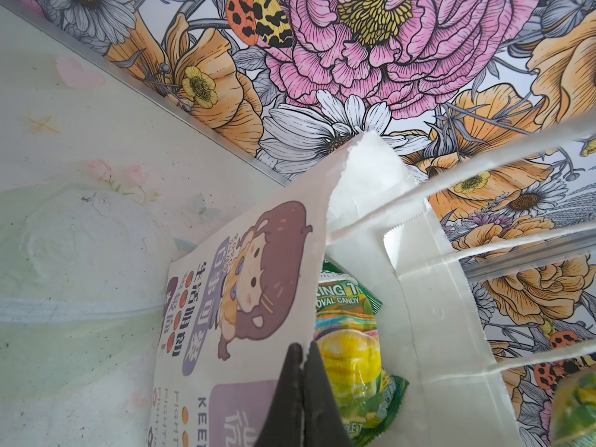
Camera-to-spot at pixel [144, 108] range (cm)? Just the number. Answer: 37.9
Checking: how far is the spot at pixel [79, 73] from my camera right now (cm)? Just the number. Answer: 33.9
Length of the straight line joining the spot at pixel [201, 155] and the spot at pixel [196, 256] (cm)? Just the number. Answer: 21.7
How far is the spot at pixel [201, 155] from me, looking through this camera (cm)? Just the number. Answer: 41.0
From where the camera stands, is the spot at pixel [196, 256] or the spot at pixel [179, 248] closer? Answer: spot at pixel [196, 256]
